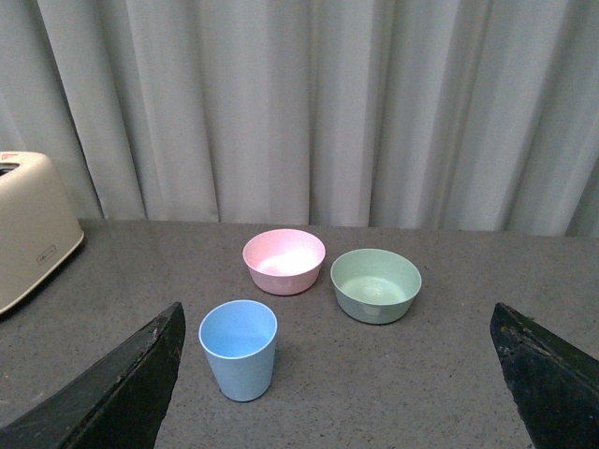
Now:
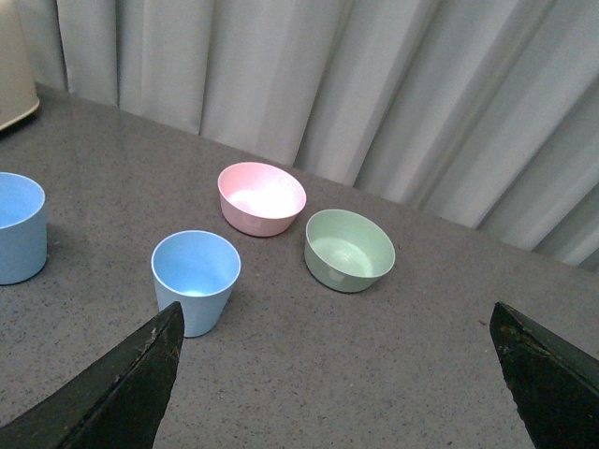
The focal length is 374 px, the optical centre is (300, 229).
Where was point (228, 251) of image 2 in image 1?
[264, 312]
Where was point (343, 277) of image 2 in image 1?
[378, 309]
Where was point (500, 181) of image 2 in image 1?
[504, 180]
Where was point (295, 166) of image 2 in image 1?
[310, 224]
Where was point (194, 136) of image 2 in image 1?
[215, 223]
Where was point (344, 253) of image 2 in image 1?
[374, 287]
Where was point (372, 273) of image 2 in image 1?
[404, 299]
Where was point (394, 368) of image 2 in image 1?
[451, 383]
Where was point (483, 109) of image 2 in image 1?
[463, 122]
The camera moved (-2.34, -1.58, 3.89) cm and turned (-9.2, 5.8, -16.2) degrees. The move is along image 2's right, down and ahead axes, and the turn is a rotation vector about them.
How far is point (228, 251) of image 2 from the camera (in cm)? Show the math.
Match in image 1: (264, 312)
Lens distortion: small
Corrected for the turn = (264, 312) rotated by (9.2, -5.8, 16.2) degrees = (213, 234)
Parallax in y = 234 - 251 = -17 px
Pixels from centre = 234 - 229 = 5 px
Depth = (focal length * move down - pixels from centre * move ahead) / parallax = (374 * (-1.58) - 5 * 3.89) / (-17) = (-590.92 - 19.45) / (-17) = -610.37 / (-17) = 35.9 cm
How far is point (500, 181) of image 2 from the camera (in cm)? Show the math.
Match in image 1: (504, 180)
Lens distortion: small
Corrected for the turn = (504, 180) rotated by (9.2, -5.8, 16.2) degrees = (475, 175)
Parallax in x = 475 - 500 = -25 px
Pixels from centre = 475 - 300 = 175 px
Depth = (focal length * move right - pixels from centre * move ahead) / parallax = (374 * (-2.34) - 175 * 3.89) / (-25) = (-875.16 - 680.75) / (-25) = -1555.91 / (-25) = 62.2 cm
